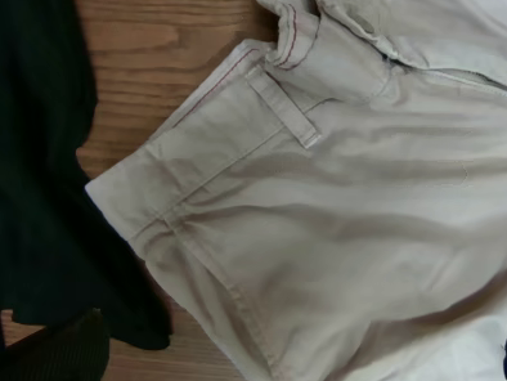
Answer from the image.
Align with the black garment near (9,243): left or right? left
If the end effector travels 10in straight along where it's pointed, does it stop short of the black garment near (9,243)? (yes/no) no
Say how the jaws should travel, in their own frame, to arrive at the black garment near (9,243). left by 7.5in; down by 3.0in; forward by 5.8in
